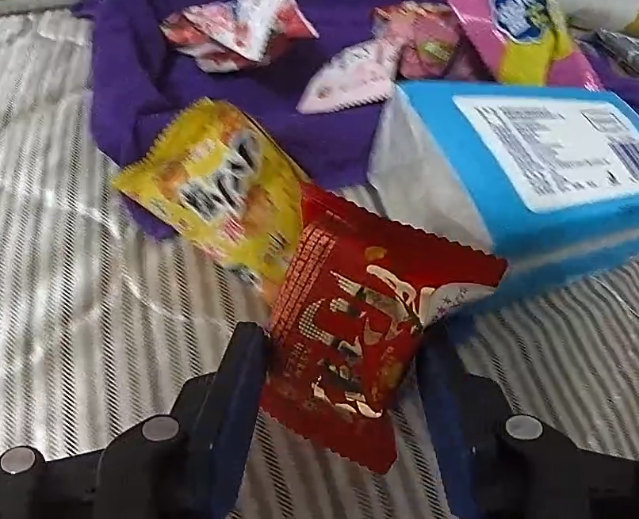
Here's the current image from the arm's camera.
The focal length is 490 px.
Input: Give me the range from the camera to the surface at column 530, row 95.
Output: 20.7 centimeters
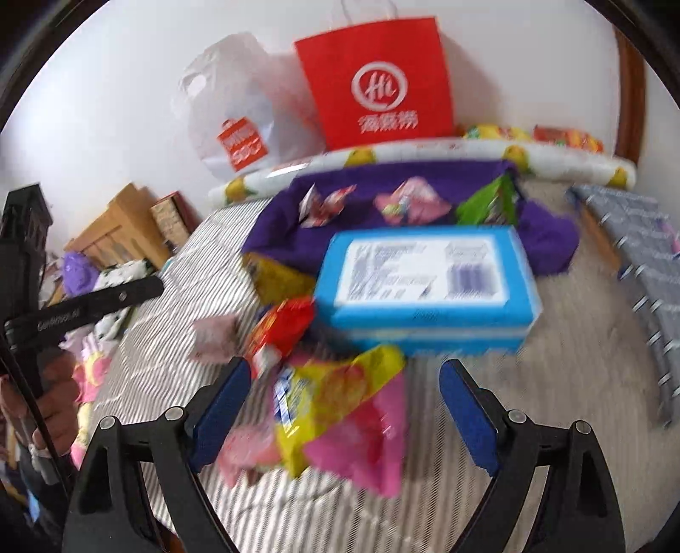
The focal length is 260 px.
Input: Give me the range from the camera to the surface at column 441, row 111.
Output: 32.8 centimeters
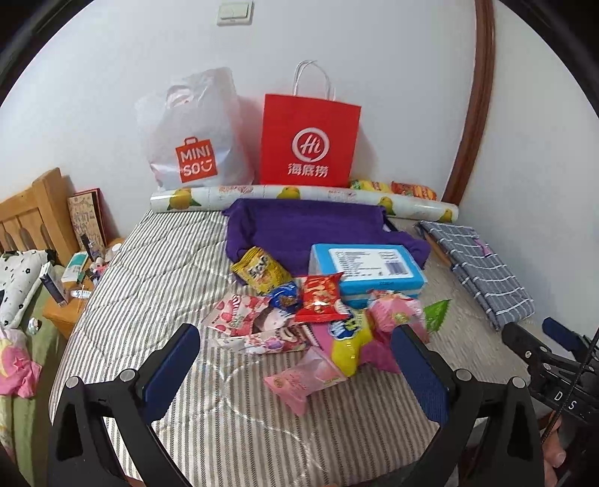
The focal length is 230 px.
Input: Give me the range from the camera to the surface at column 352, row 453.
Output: 15.9 centimeters
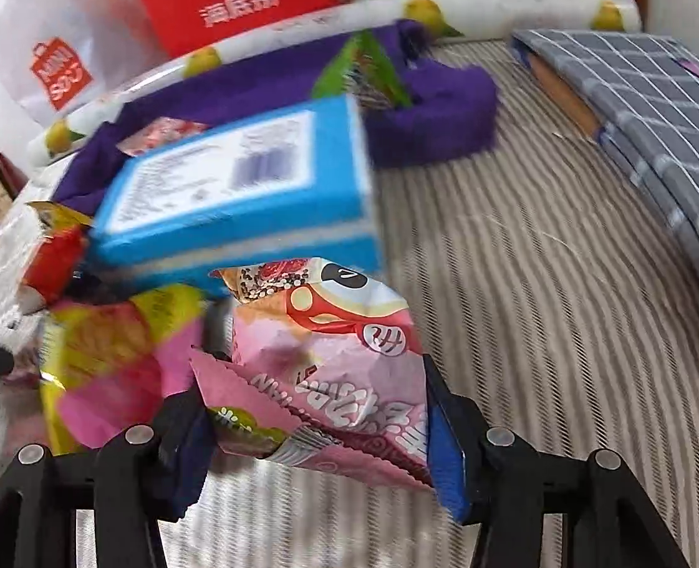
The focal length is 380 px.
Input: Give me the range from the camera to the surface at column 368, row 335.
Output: 9.1 centimeters
